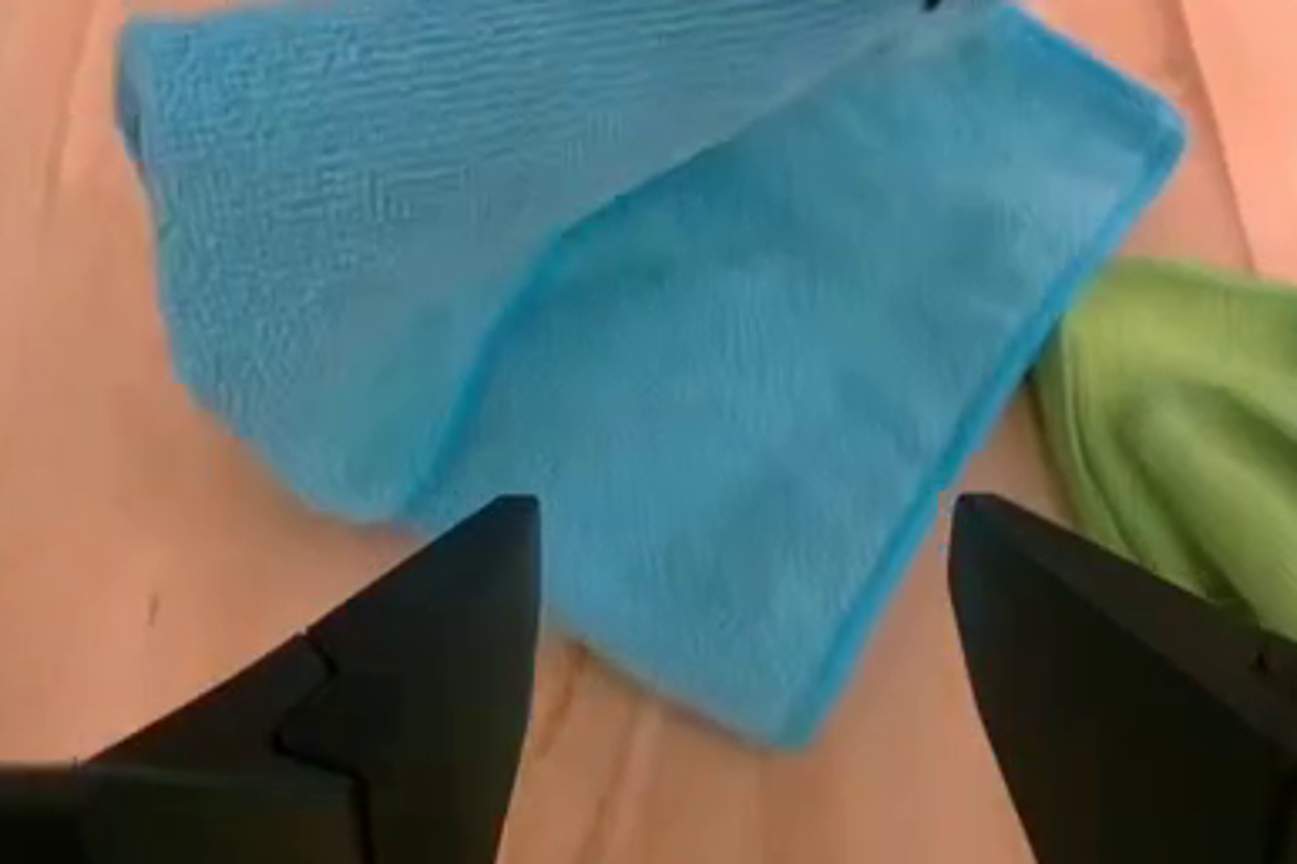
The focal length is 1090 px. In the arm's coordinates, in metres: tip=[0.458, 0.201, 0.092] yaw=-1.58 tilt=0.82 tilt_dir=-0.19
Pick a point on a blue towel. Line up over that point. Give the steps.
Blue towel: pixel (640, 243)
Going straight down, the gripper lands at: (615, 686)
Error right in the picture ≈ 0.002 m
Error up in the picture ≈ 0.090 m
Picture right, in the arm's axes = (cos(yaw), sin(yaw)) = (cos(-1.58), sin(-1.58)) = (-0.009, -1.000)
Picture up, in the arm's axes = (-sin(yaw), cos(yaw)) = (1.000, -0.009)
Move = error right × picture right + error up × picture up = 0.002 × (-0.009, -1.000) + 0.090 × (1.000, -0.009) = (0.090, -0.003) m
Target = tip + move = (0.458, 0.201) + (0.090, -0.003) = (0.548, 0.198) m
Distance to move = √(0.090² + (-0.003)²) = 0.090 m
Lined up already (within 0.02 m)? 0.090 ≥ 0.02, so no
